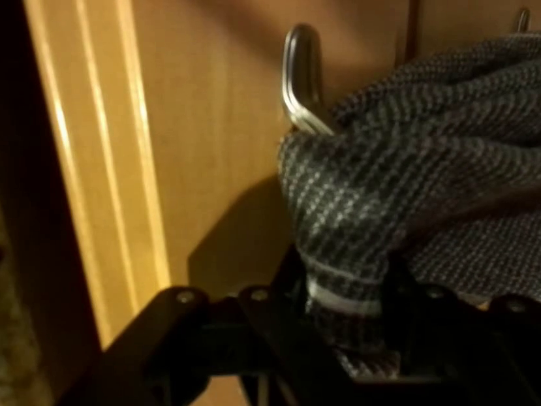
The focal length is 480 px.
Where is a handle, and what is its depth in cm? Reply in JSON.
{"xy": [302, 74], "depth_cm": 14.6}
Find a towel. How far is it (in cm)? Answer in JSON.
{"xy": [474, 156], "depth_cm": 13.8}
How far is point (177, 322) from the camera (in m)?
0.112
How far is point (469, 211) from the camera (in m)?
0.154
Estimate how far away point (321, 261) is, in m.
0.142
